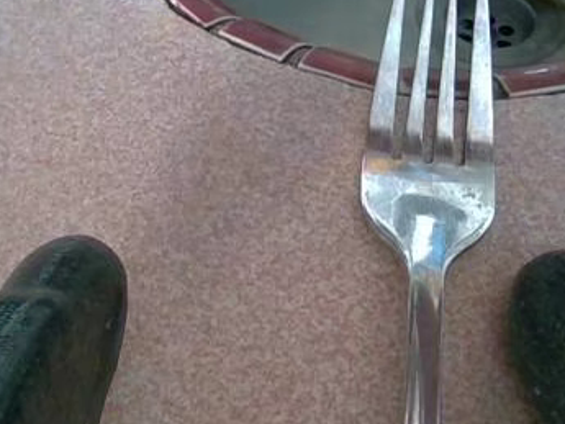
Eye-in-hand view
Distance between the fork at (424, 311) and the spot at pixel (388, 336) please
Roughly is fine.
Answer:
around 7 mm
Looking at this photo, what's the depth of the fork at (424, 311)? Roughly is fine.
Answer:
around 104 mm
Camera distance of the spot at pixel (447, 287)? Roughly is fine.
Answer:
around 108 mm
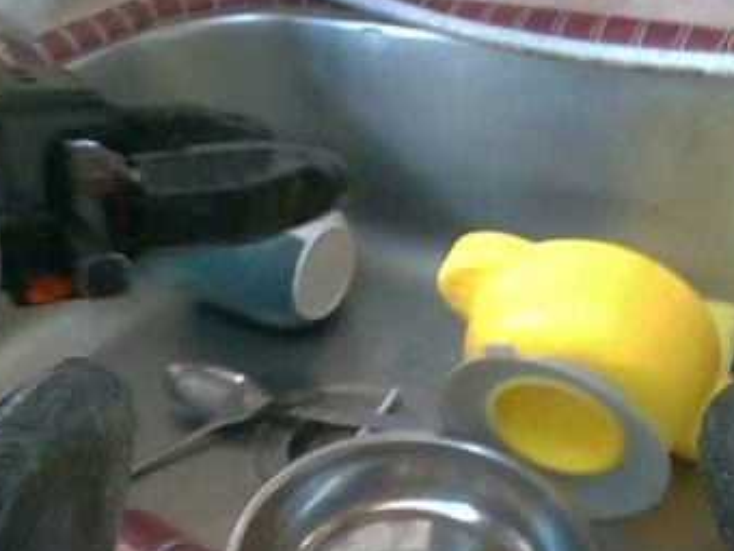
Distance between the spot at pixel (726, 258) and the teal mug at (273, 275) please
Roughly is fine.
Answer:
around 222 mm
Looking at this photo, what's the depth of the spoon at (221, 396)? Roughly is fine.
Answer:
around 436 mm
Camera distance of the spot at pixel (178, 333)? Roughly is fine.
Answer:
around 493 mm
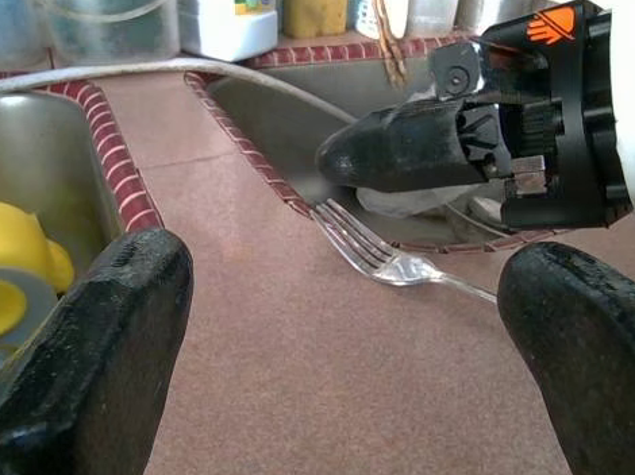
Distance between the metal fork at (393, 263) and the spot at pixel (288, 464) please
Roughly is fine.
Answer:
around 104 mm
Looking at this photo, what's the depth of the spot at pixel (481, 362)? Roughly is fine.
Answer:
around 192 mm
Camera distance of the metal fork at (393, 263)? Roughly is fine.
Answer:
around 236 mm
